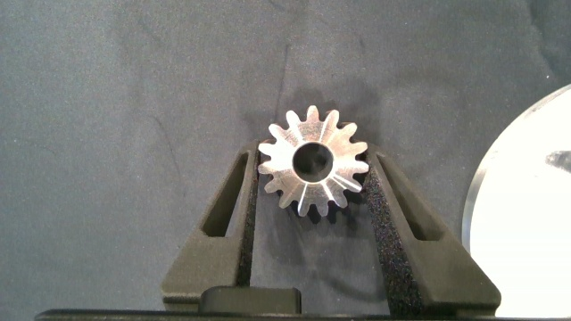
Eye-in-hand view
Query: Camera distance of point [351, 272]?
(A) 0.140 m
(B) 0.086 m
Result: (A)
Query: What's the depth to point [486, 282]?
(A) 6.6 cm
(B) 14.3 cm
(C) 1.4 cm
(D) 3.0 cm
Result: (A)
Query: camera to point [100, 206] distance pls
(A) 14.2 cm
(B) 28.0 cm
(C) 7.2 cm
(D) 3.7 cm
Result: (A)
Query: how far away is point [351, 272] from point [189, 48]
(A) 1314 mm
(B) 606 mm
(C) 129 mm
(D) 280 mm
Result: (C)
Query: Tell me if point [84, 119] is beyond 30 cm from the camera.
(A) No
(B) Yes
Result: (A)
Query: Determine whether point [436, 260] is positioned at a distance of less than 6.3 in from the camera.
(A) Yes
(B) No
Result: (A)
